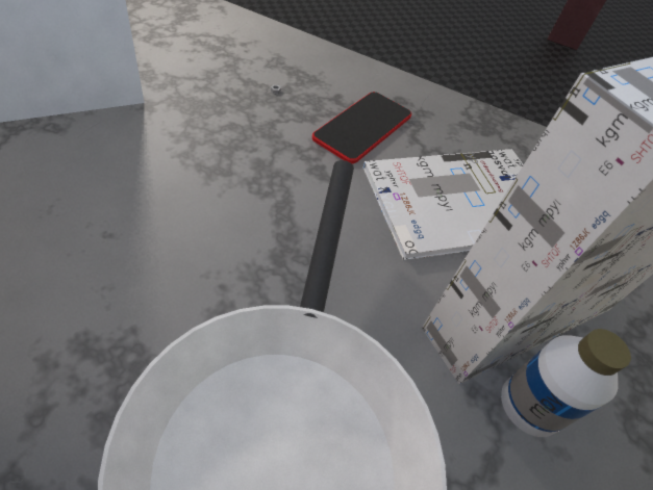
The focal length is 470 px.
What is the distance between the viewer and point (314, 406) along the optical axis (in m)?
0.41

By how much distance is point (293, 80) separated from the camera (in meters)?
0.69

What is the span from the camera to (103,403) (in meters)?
0.39

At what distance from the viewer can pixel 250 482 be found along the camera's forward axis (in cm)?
36.5

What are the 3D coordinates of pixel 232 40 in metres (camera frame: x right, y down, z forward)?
(-0.151, -0.331, 0.739)

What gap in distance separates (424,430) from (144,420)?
213 millimetres

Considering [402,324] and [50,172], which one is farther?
[50,172]

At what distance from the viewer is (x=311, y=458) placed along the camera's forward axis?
1.252 feet

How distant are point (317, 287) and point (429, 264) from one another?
15.5 centimetres

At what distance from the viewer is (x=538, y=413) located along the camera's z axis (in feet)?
1.30

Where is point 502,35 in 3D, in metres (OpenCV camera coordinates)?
(0.823, -0.982, 2.190)

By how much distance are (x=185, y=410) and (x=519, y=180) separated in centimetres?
30.7

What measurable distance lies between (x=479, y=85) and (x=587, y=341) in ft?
5.78

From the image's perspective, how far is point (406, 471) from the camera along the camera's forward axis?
0.38 m

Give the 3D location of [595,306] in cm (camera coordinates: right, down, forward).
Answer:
(24.9, 5.6, 45.3)

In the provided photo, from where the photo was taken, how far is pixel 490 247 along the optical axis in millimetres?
348

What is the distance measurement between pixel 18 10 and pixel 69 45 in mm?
58

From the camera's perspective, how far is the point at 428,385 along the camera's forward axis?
437mm

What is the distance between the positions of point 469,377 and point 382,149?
1.037 ft
